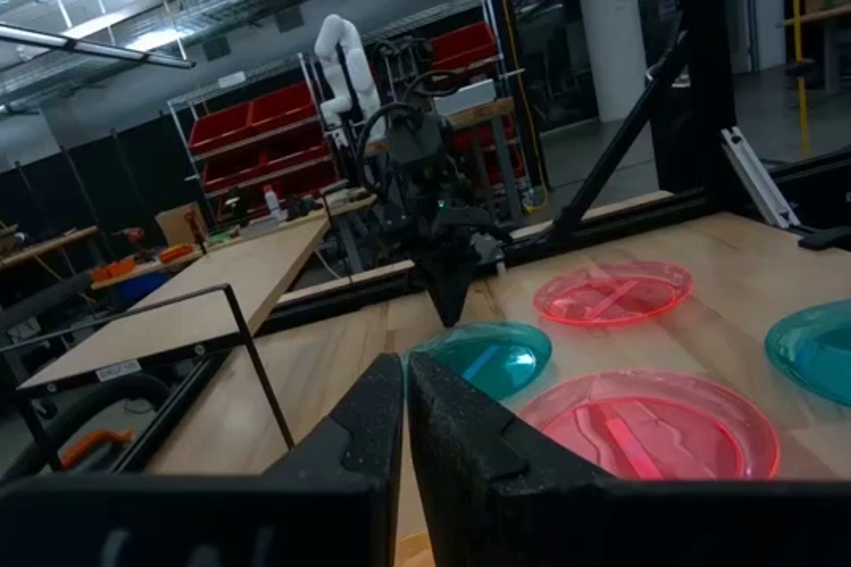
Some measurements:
(1) how far do I still have to push forward to be even with the teal plate at pixel 818,340
Solution: 247 millimeters.
(2) how far left-right is the teal plate at pixel 818,340 relative to the hand
Solution: 325 millimeters to the right.
